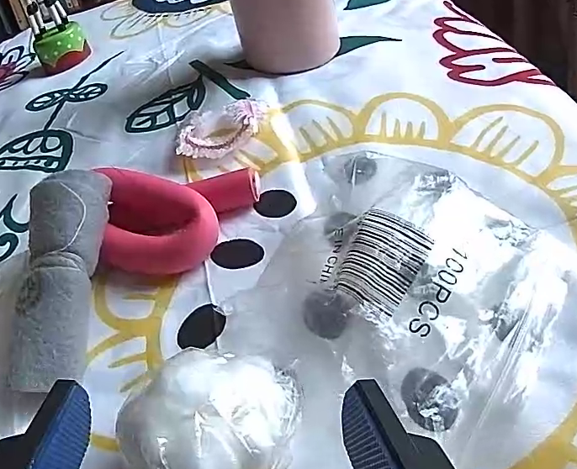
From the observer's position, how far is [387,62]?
295 mm

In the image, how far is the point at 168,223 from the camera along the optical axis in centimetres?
19.6

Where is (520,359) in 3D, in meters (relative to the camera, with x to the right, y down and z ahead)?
(0.072, 0.037, 0.145)

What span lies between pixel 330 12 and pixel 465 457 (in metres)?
0.260

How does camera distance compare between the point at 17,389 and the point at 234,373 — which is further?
the point at 17,389

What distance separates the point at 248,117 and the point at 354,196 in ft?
0.250

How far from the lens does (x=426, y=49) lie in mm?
303

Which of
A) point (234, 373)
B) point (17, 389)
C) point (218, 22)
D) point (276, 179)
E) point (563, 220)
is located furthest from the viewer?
point (218, 22)

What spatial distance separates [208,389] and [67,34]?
37.1 centimetres

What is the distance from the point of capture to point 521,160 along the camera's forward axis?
0.212 meters

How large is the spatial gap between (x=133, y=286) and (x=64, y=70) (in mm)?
286

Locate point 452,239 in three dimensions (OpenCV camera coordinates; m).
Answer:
(0.054, 0.001, 0.164)

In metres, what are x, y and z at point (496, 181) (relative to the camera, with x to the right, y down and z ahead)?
(0.088, -0.023, 0.205)

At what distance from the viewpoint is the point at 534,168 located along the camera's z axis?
0.207 m

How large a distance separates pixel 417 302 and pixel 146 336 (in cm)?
9.4

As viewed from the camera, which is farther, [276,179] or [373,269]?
[276,179]

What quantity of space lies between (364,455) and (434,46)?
27.2 cm

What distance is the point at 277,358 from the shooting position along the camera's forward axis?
0.532 feet

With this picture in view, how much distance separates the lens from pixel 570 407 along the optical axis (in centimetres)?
13.1

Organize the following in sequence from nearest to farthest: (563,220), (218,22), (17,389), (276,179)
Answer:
(17,389) → (563,220) → (276,179) → (218,22)

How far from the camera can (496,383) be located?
140 mm

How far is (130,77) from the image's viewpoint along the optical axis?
34.4cm

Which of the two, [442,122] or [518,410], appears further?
[442,122]
